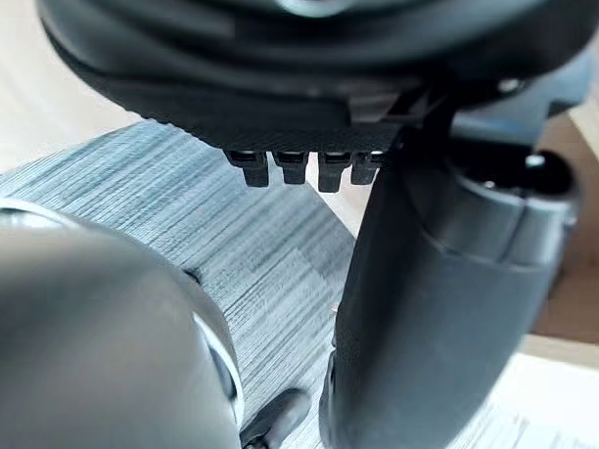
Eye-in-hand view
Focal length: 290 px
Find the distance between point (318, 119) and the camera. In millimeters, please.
58 millimeters

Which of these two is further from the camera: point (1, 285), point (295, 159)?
point (295, 159)

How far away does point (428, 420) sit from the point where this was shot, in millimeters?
59 millimeters

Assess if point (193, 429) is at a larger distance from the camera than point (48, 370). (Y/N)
Y

